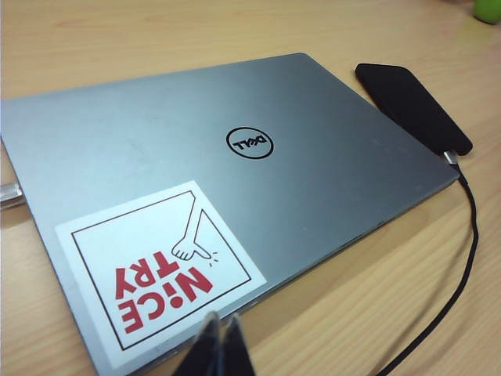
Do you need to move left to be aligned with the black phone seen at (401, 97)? No
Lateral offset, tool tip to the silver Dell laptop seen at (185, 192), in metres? About 0.042 m left, I think.
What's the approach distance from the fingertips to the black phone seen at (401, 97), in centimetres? Still 36.2 cm.
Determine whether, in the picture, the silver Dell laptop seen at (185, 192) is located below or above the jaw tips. In the picture, the silver Dell laptop seen at (185, 192) is above the jaw tips.
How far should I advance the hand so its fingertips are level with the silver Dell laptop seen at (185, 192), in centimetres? Close to 14.8 cm.
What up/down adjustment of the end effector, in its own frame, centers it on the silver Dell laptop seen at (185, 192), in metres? Move the gripper 0.042 m down.
